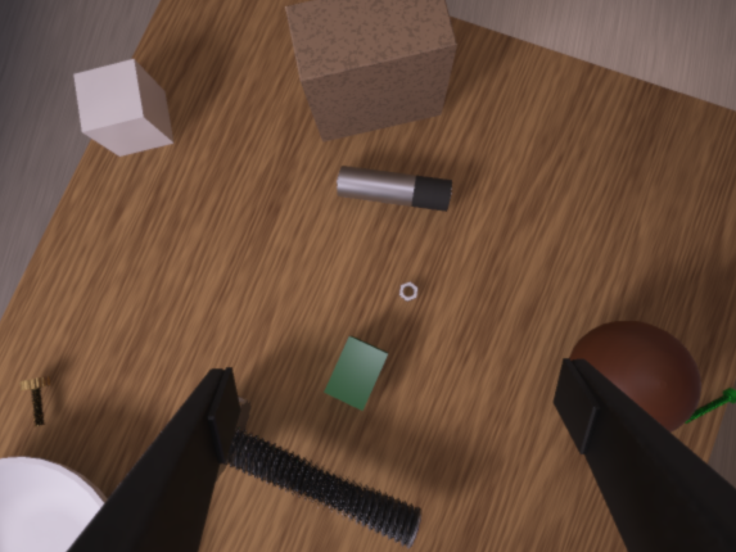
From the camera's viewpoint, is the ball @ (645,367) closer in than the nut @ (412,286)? Yes
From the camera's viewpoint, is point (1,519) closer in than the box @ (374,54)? No
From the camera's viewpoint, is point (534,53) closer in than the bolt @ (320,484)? No
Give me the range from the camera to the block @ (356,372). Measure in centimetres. Approx. 24.7 cm
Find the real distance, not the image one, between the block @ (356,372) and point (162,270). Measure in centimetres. Approx. 13.6 cm
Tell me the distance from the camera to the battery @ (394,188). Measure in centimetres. Approx. 25.9 cm
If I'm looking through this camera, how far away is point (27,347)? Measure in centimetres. Approx. 27.7 cm
